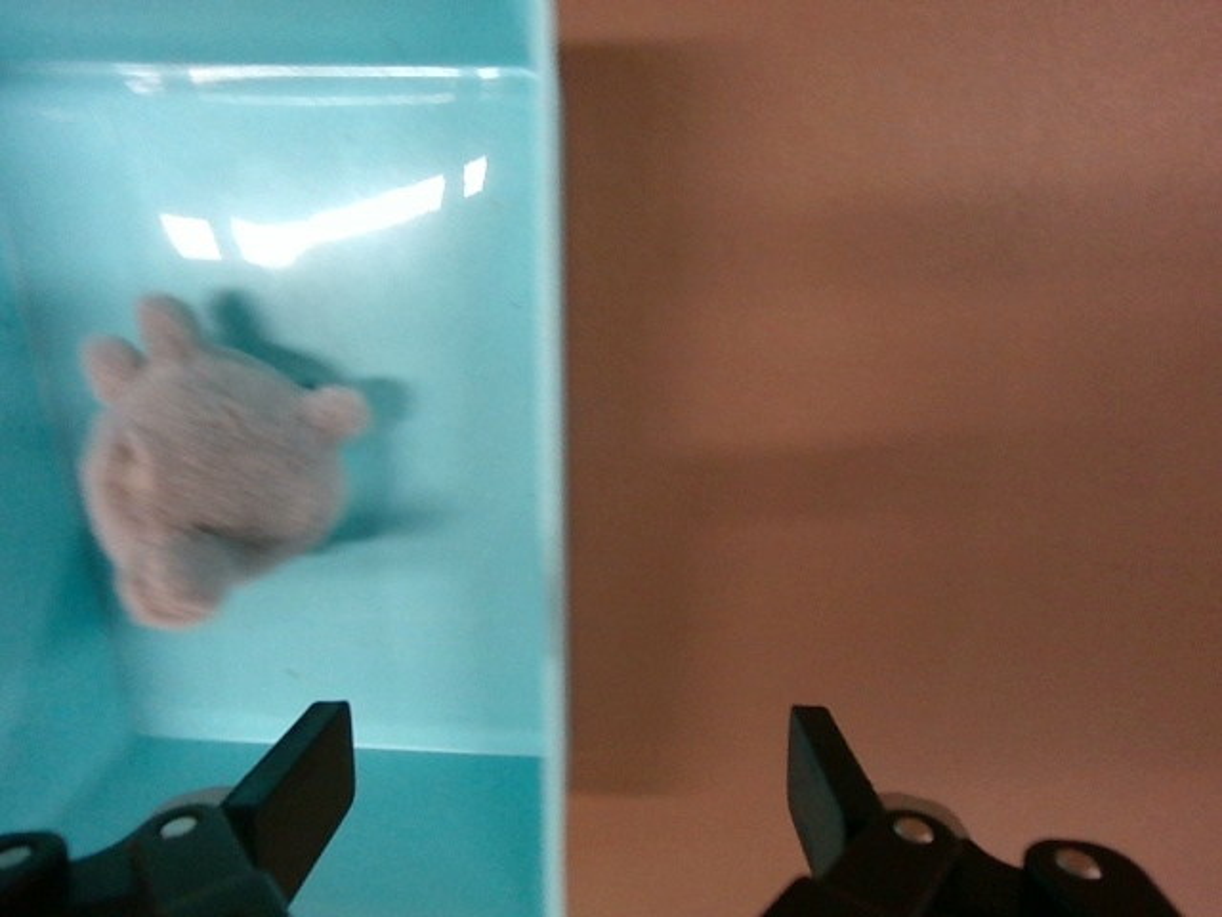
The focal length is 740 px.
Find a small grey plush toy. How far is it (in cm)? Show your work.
Location: (201, 480)
Edges: (124, 608), (251, 357)
Apparent size = sqrt((251 - 124)^2 + (608 - 357)^2) = 281 px
True size: about 9.7 cm
Depth = focal length * true size / apparent size = 740 * 9.7 / 281 = 25.5 cm
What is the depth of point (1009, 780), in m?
0.359
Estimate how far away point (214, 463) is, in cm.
25.5
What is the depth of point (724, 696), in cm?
34.8
